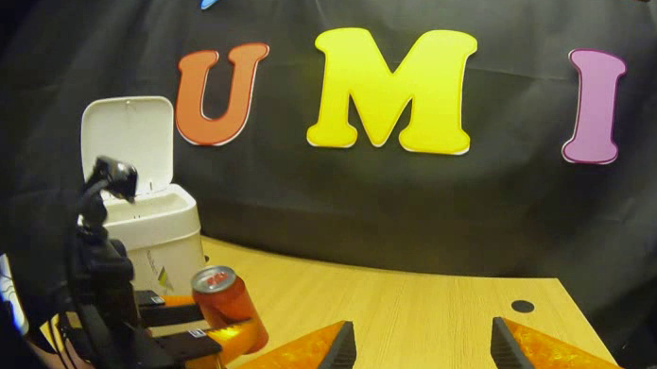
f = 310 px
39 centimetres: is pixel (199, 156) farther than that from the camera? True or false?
True

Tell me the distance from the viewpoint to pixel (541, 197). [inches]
21 inches

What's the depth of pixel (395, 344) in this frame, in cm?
47 centimetres

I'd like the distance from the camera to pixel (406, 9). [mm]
561 millimetres

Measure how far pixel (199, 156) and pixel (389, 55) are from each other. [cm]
57 centimetres

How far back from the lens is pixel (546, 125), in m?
0.50 metres

